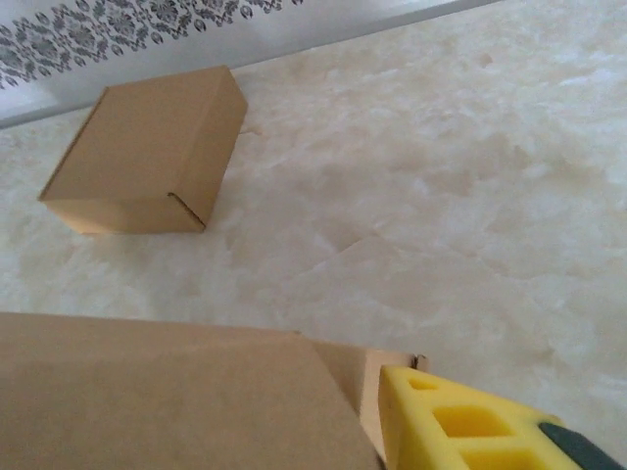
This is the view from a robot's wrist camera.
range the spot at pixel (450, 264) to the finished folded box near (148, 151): 26.4 centimeters.
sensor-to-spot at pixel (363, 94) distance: 36.5 centimeters.
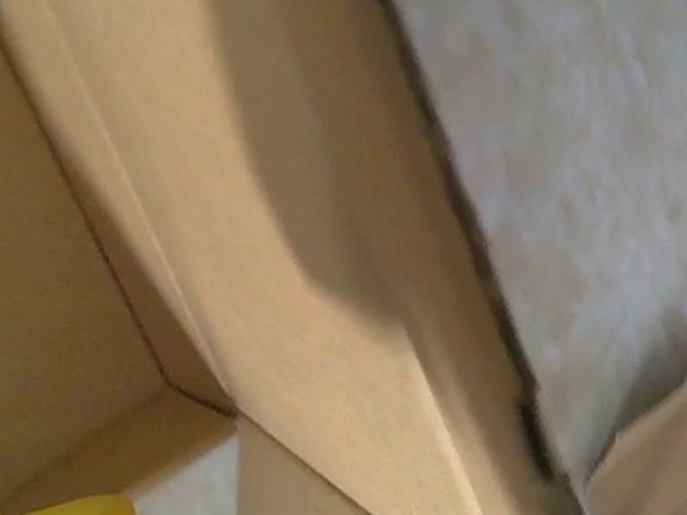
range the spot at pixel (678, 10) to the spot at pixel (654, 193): 11.6 centimeters.
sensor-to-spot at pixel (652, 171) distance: 43.5 centimeters.
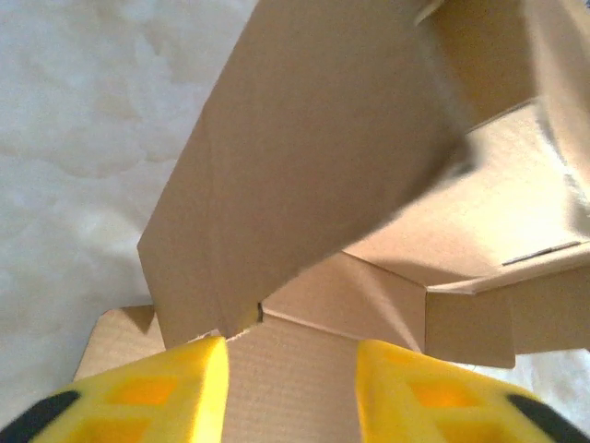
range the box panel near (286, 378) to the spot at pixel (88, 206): 12.4 centimeters.
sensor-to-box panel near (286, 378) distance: 18.1 centimeters.
